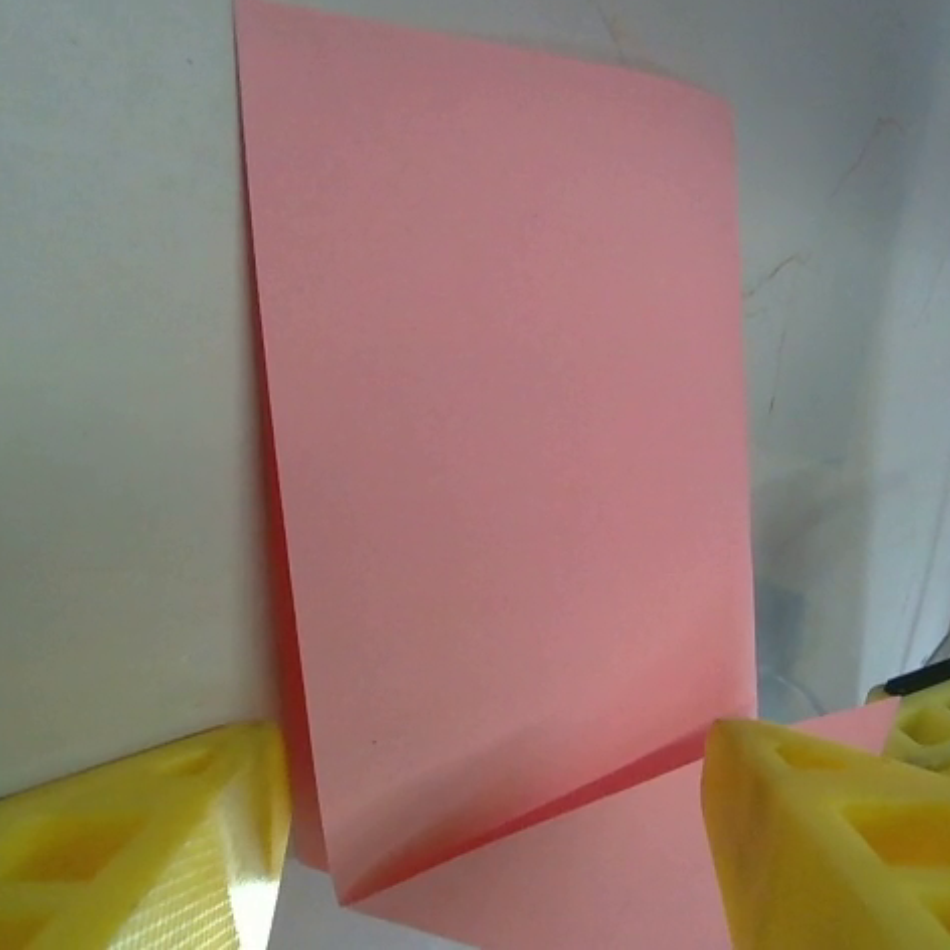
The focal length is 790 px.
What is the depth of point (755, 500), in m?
0.20
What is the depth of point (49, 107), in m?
0.06
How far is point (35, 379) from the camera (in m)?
0.07
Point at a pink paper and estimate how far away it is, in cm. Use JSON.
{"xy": [496, 260], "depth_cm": 10.2}
